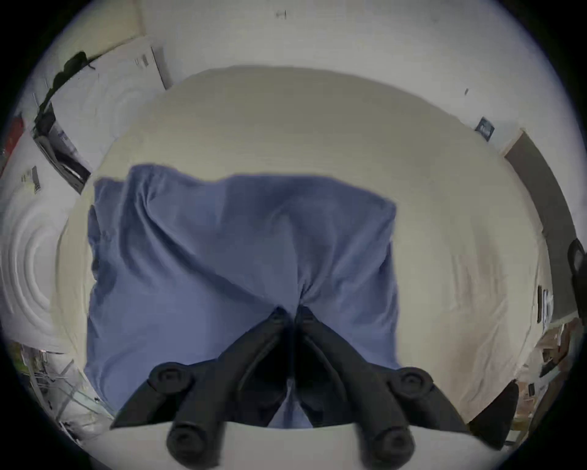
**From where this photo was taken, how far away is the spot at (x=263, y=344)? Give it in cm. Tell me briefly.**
About 7.0 centimeters.

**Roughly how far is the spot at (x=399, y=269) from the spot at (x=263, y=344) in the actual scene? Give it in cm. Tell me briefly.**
It comes to 19.4 centimeters.

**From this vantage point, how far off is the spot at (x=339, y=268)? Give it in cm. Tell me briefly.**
About 18.4 centimeters from the camera.

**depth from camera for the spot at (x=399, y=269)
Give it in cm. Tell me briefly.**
Depth: 19.4 centimeters.

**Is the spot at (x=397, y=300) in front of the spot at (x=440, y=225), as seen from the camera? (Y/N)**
Y.

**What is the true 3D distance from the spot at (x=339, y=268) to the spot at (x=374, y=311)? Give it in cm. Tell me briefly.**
~6.7 centimeters

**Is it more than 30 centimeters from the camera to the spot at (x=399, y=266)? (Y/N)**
N.

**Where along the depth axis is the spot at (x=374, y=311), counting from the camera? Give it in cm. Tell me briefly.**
Estimated at 17.5 centimeters.

